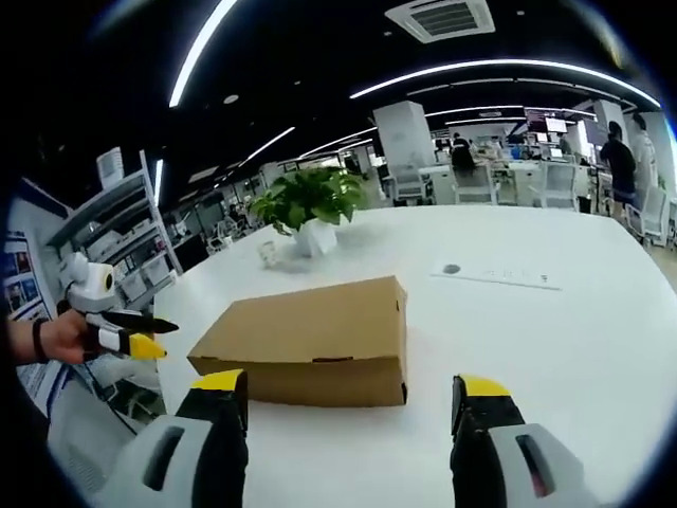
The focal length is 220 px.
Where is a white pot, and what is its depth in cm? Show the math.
Pixel: (315, 238)
Endpoints: (298, 246), (334, 228)
Size in pixels = √((334 - 298)² + (246 - 228)²) = 40 px
True size ≈ 13.8 cm
Distance from the camera = focal length × true size / size in pixels = 220 × 13.8 / 40 = 75.9 cm
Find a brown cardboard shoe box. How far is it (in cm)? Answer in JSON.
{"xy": [323, 346], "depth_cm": 21.6}
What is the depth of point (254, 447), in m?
0.198
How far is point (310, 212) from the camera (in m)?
0.654
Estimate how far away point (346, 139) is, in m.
5.301
